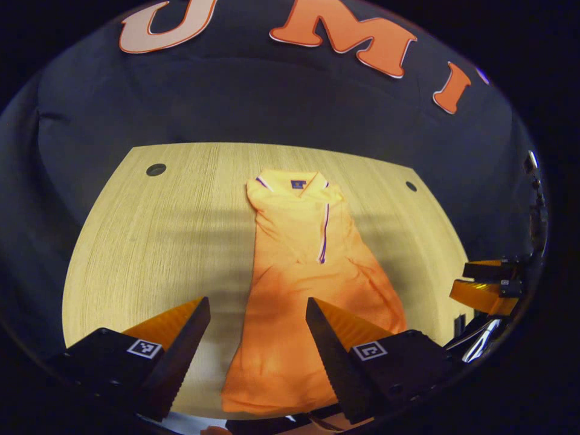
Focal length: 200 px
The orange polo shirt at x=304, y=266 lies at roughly 32 centimetres from the camera.
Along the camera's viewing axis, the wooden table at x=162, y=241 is 30 centimetres out.
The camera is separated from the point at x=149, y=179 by 39 centimetres.
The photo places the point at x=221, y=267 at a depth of 29 centimetres.
